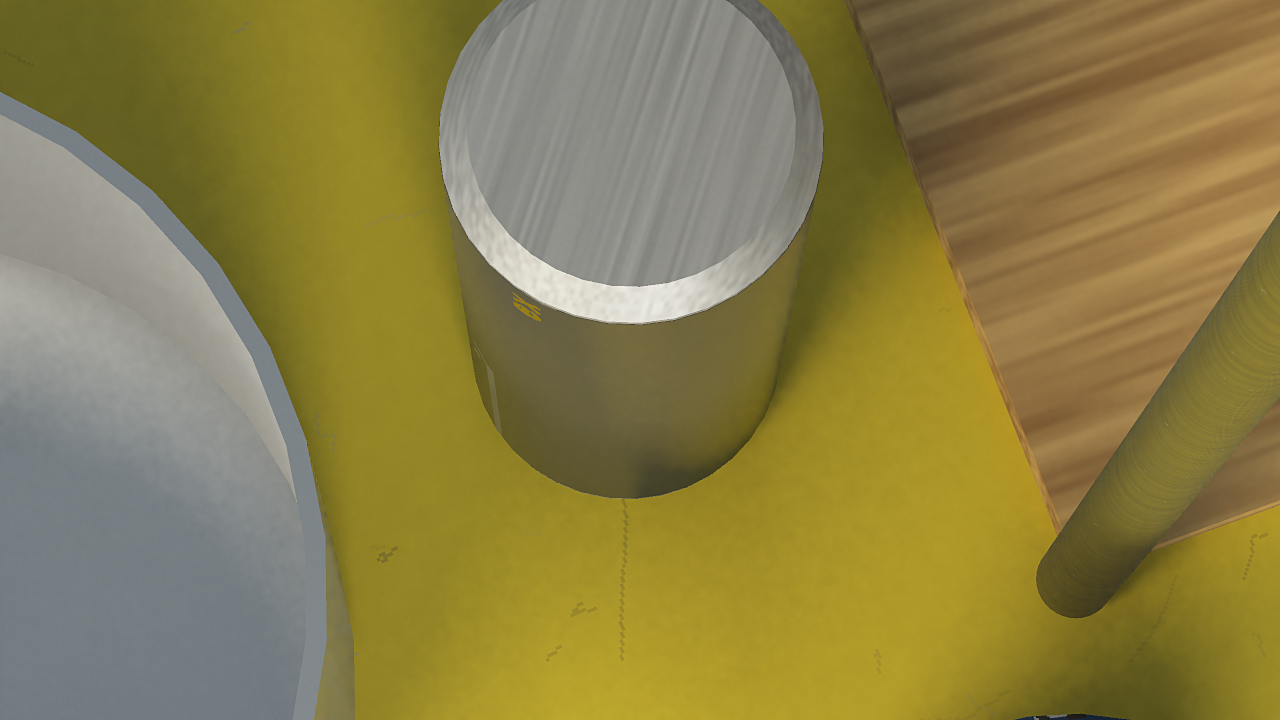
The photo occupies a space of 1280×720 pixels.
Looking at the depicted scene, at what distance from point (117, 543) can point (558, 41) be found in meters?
0.158

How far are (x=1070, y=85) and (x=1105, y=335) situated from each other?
4.5 cm

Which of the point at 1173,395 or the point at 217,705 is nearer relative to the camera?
the point at 1173,395

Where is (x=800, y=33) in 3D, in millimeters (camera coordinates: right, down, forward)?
(28, -58, 629)

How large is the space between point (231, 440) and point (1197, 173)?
0.568ft

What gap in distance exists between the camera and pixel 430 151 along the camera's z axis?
623mm

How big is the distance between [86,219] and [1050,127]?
0.556ft

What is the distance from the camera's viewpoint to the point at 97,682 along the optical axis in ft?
1.959

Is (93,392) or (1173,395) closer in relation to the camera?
(1173,395)

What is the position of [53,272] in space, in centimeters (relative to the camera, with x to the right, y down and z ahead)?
(-10.1, -1.5, 61.3)

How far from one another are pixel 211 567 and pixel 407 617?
34 millimetres

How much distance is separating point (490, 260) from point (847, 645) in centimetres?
14.6

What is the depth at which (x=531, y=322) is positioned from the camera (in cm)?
49.9

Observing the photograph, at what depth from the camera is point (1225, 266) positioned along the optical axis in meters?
0.612

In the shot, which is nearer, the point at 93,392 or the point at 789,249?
the point at 789,249

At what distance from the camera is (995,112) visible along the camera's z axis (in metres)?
0.618

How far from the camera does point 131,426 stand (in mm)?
607

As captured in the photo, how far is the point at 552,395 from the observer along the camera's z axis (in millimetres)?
538

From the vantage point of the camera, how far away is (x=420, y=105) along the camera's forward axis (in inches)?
24.60

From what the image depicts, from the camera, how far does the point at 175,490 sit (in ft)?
1.984

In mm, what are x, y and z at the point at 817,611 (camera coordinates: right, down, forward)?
(30, 43, 605)
